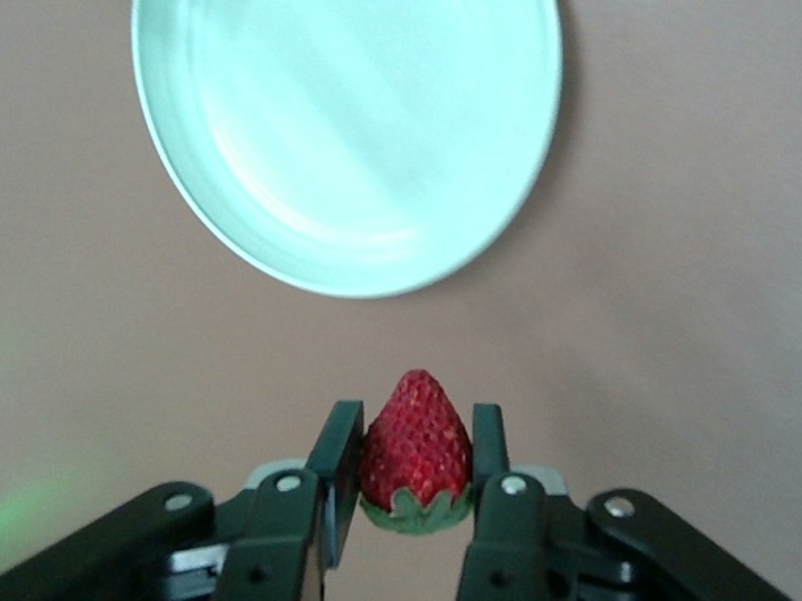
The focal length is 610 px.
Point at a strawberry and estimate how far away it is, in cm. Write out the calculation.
Position in the image: (415, 447)
Edge pixels: (415, 370), (415, 534)
Span in pixels = 534 - 370 = 164 px
Physical span ≈ 3.9 cm
Depth = focal length * physical span / span in pixels = 610 * 3.9 / 164 = 14.5 cm
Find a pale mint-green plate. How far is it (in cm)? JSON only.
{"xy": [346, 33], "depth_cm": 26.7}
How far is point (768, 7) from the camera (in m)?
0.216
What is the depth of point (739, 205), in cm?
23.6
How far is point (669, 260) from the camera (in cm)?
25.0
